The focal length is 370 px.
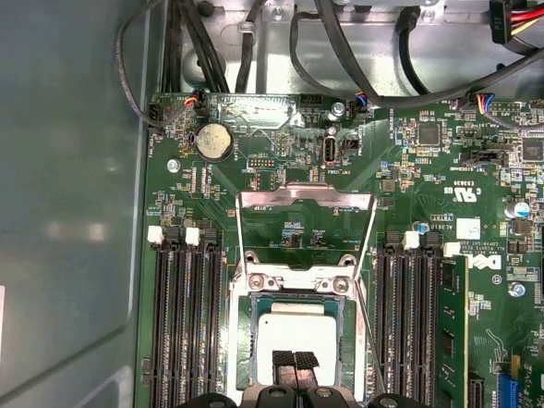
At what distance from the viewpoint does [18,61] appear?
0.11m

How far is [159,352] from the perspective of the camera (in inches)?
7.94

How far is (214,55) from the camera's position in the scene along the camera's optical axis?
229 mm

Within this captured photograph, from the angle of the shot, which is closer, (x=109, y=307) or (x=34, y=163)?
(x=34, y=163)

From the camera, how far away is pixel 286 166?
21.1cm

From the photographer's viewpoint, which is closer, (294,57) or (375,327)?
(375,327)

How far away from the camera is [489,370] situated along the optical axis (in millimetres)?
200

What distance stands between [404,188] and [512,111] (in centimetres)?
7.6

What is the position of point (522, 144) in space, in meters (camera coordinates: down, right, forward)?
(-0.033, 0.141, 0.208)

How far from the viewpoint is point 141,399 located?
0.660 ft

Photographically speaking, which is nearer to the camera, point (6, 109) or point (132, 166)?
point (6, 109)

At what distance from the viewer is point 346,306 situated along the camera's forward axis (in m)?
0.20

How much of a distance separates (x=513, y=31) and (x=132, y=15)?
0.19m

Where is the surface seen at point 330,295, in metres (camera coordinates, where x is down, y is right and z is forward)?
(0.050, 0.032, 0.200)

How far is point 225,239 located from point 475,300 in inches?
5.64

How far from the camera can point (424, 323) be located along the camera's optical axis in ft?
0.65

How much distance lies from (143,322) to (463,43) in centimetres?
25.4
